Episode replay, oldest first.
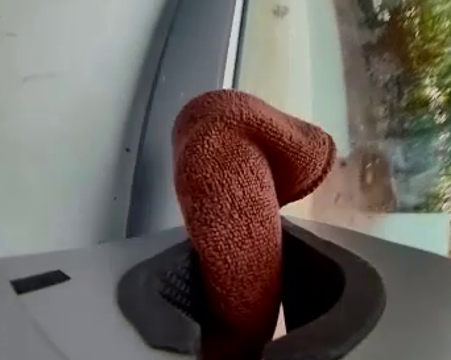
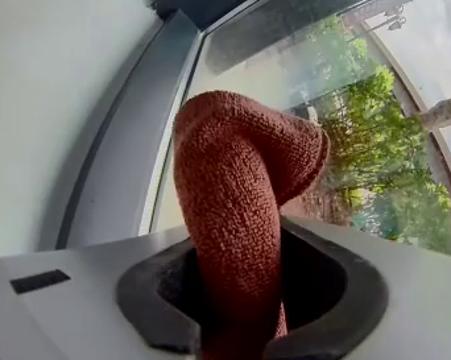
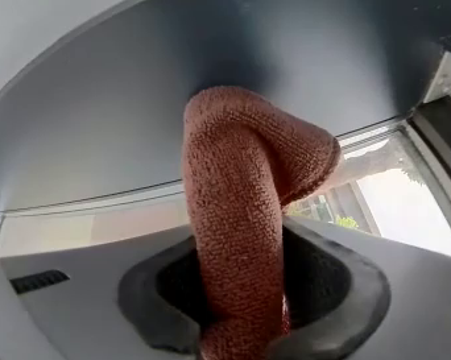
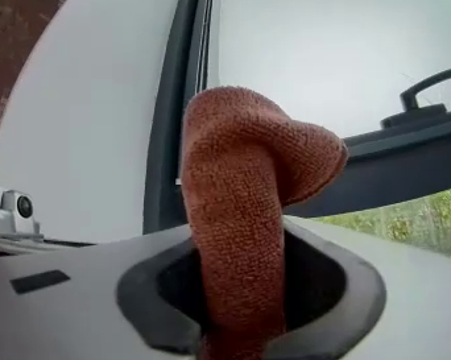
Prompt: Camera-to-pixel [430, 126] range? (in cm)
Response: 18.1

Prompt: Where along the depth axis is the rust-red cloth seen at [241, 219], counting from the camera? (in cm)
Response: 5.8

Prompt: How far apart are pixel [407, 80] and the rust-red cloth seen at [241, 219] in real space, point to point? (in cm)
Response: 39.9

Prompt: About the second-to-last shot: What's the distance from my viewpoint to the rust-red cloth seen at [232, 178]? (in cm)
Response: 5.8

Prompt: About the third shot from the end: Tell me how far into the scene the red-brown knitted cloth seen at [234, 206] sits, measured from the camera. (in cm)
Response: 6.1

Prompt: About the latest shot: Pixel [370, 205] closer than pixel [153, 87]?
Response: yes

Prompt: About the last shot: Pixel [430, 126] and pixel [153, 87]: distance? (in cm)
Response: 50.7

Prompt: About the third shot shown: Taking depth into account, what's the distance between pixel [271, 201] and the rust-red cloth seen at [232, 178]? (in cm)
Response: 1.6

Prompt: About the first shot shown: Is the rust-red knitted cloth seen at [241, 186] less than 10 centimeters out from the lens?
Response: yes

